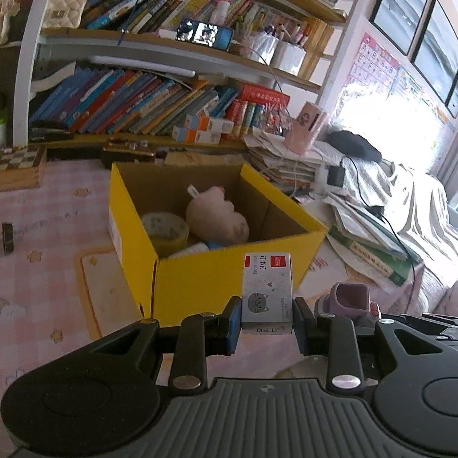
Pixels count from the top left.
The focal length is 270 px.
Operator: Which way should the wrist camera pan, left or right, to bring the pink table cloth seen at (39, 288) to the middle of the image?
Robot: Left.
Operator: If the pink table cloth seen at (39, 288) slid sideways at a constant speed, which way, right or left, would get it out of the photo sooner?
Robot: Left.
